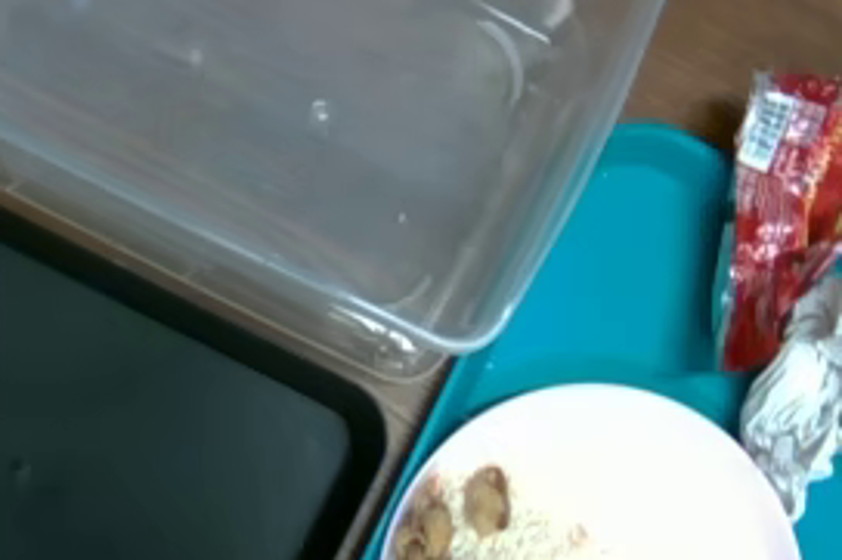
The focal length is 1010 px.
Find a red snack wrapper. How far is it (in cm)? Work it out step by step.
Pixel: (821, 134)
Edges: (761, 363), (839, 83)
Span in pixels = √((839 - 761)² + (363 - 83)²) = 291 px
True span ≈ 12.3 cm
Distance from the camera = focal length · true span / span in pixels = 1010 · 12.3 / 291 = 42.7 cm
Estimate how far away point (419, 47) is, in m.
0.451
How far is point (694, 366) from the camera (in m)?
0.454
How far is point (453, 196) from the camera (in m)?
0.449
